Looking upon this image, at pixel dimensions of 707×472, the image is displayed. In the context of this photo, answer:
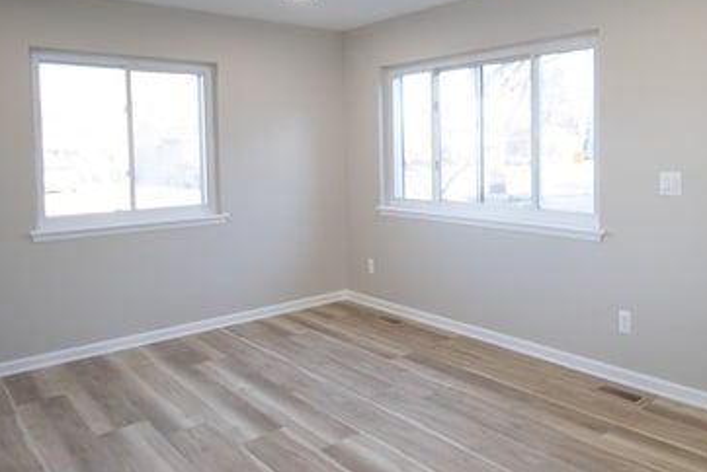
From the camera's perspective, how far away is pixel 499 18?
386 centimetres

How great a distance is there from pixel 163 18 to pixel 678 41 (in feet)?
12.2

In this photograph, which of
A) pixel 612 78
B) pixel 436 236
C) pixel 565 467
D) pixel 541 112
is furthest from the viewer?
pixel 436 236

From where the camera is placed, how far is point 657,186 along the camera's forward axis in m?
3.04

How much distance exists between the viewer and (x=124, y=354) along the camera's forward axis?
460 centimetres

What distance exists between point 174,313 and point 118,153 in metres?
1.32

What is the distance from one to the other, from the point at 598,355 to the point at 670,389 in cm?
48

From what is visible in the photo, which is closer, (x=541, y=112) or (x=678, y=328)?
(x=678, y=328)

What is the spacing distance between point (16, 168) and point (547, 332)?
3.75 meters

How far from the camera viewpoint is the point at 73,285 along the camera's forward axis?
4.53 meters

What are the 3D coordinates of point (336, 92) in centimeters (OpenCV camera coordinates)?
(-13, -139, 551)

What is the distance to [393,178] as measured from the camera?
17.2 ft

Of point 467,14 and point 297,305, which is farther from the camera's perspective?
point 297,305

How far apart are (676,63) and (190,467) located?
10.5 ft

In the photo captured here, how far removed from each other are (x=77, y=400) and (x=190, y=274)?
137 cm

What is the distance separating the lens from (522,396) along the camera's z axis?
336cm

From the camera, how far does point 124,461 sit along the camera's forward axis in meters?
3.07

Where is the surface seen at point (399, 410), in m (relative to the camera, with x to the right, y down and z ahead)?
(0.28, 0.96, 3.33)

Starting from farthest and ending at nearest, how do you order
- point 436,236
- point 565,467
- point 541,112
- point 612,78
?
point 436,236 → point 541,112 → point 612,78 → point 565,467

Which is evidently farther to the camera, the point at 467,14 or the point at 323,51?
the point at 323,51

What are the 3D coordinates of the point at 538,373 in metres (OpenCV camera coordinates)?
(1.21, 0.89, 3.68)

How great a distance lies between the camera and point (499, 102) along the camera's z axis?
4.13m

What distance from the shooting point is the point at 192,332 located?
16.4ft
